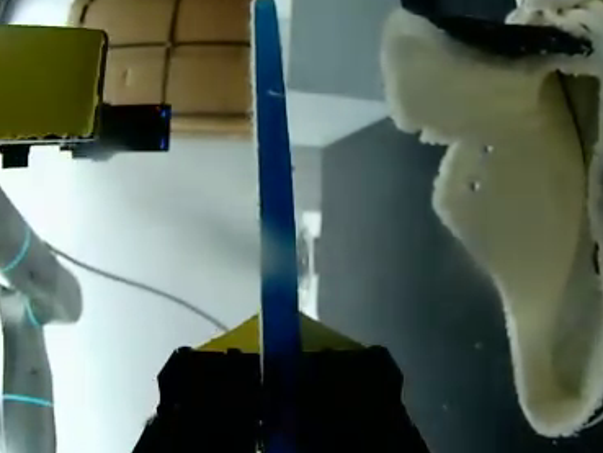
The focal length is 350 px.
(1) How far does point [116, 138] lie from the point of view of this shot? No need to be exact. Use a full sentence.
Solution: Looking through the camera, point [116, 138] is about 132 mm away.
(2) I need to know which is nearer the camera, point [234, 62] or point [312, 46]. Use a full sentence.
Solution: For point [234, 62] versus point [312, 46], closer to the camera is point [312, 46].
(3) What's the z-distance of point [491, 170] from the camera? No need to be exact. Use a full sentence.
Solution: From where the picture was taken, point [491, 170] is about 135 mm away.
(4) Does point [448, 313] appear deeper in the image than point [535, 56]? Yes or no?
Solution: Yes.
(5) Please report the distance between the lens and point [437, 33]. No need to be exact. Use a full sentence.
Solution: As far as I can tell, point [437, 33] is 78 mm from the camera.
